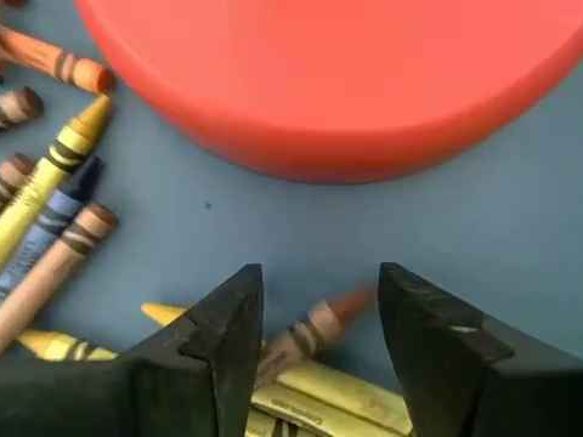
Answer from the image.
pixel (141, 223) depth:
4.5 inches
foreground pick, pixel (293, 45) vs pixel (352, 240):
pixel (293, 45)
the brown-wrapped crayon at pixel (316, 328) range from camera:
4.2 inches
depth of pixel (333, 90):
3.4 inches
pixel (228, 291) depth estimate:
3.3 inches
pixel (124, 102) depth (from camera):
4.6 inches
